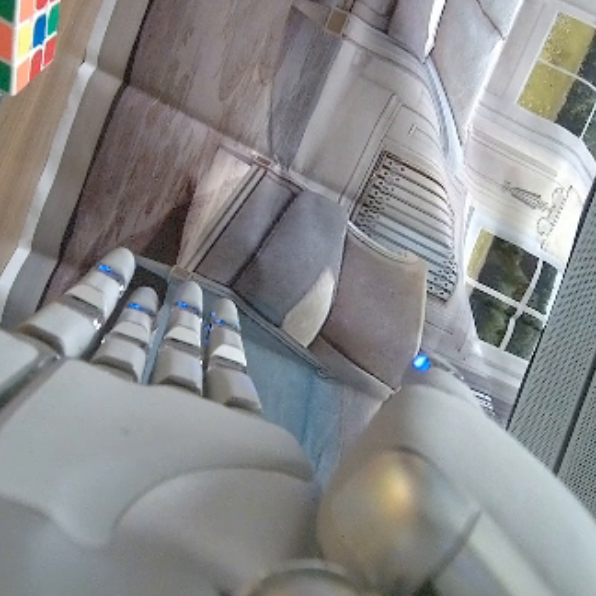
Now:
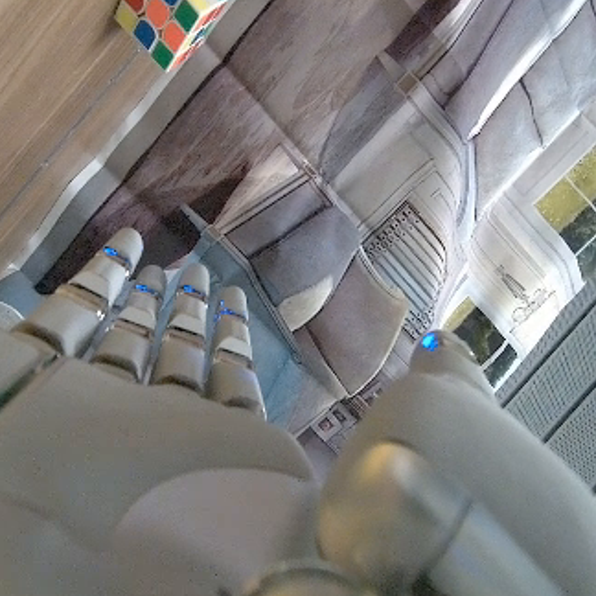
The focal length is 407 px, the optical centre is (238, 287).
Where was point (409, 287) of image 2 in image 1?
[419, 245]
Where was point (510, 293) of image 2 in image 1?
[526, 206]
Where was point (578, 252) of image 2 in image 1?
[582, 134]
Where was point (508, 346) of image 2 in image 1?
[544, 264]
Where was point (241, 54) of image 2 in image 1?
[141, 64]
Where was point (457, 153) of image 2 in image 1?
[419, 76]
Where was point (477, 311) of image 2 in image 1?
[497, 241]
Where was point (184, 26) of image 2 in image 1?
[4, 14]
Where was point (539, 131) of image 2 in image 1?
[494, 22]
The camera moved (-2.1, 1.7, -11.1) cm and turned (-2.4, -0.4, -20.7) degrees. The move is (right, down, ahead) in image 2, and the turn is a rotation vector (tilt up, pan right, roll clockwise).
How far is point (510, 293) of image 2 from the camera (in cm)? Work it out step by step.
In image 1: (526, 206)
Lens distortion: small, but non-square pixels can throw off triangulation
Depth: about 80.5 cm
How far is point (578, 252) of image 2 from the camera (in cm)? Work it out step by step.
In image 1: (582, 134)
Lens distortion: small, but non-square pixels can throw off triangulation
Depth: about 78.8 cm
